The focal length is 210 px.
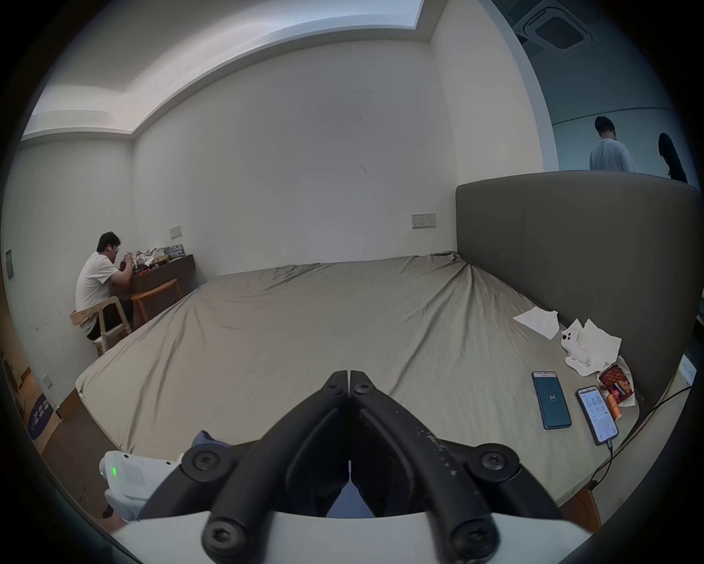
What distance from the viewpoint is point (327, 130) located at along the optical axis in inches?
47.12

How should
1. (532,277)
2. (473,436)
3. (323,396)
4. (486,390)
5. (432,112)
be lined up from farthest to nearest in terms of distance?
(432,112) → (532,277) → (486,390) → (473,436) → (323,396)

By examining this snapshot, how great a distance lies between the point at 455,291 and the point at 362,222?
832 mm

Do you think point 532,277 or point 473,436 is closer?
point 473,436

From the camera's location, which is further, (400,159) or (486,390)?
(400,159)

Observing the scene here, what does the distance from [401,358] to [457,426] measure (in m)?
0.23

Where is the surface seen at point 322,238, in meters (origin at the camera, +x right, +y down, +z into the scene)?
(-0.215, -0.315, 1.468)

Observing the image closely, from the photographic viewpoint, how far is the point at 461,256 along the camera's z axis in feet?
4.31

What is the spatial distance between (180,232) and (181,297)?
2.131 feet

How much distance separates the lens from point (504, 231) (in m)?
0.77

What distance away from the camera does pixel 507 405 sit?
298 mm

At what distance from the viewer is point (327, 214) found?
140.8 centimetres

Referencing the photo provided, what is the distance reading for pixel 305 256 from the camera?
1.52m

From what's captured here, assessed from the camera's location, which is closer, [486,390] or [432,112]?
[486,390]

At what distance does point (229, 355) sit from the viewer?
0.57m

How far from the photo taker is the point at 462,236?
1.27m

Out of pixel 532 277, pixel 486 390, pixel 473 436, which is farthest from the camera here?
pixel 532 277

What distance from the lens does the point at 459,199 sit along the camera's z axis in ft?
3.96

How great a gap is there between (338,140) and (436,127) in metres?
0.71

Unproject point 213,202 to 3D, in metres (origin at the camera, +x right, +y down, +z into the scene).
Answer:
(-1.144, -0.659, 1.395)

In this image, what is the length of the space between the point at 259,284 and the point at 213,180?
1.02 m

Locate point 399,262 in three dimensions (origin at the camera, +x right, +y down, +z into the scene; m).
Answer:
(0.311, -0.134, 1.353)

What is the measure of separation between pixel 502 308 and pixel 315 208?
1.27 metres
